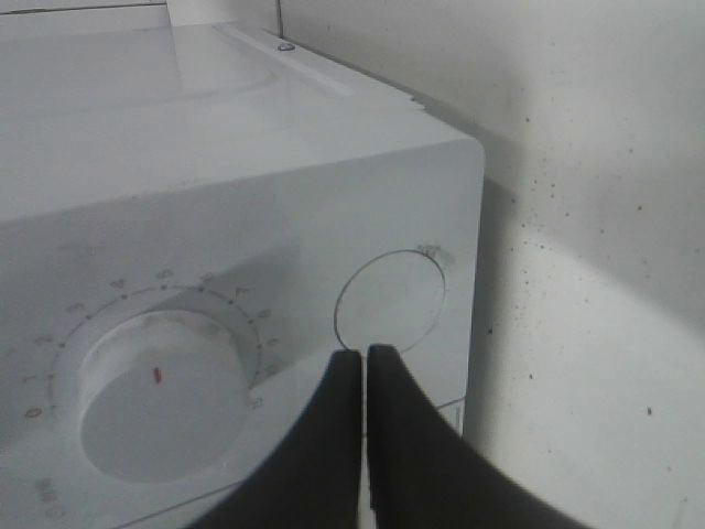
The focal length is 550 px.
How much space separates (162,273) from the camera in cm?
12.2

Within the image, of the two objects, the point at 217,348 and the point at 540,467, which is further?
the point at 540,467

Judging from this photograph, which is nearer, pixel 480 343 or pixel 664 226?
pixel 664 226

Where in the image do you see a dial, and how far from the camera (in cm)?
(155,398), 11.9 cm

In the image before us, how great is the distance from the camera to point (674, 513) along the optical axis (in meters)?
0.127

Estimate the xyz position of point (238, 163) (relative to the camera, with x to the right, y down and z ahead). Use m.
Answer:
(-0.027, -0.019, 0.131)

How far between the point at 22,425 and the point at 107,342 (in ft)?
0.096

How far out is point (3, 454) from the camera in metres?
0.127

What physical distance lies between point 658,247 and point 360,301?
7.1cm

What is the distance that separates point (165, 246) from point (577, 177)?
4.03 inches

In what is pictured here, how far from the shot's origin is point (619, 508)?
144 millimetres

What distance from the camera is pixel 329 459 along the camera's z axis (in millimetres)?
75

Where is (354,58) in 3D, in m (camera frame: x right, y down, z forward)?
(0.001, -0.092, 0.275)

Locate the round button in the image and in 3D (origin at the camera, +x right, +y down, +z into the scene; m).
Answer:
(391, 301), at (0.010, 0.016, 0.150)

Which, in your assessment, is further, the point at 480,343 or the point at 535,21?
the point at 480,343

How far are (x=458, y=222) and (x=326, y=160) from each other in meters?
0.039

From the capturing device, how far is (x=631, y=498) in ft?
0.457

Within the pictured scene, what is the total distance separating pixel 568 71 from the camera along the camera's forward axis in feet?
0.463

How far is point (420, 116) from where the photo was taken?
0.169 metres
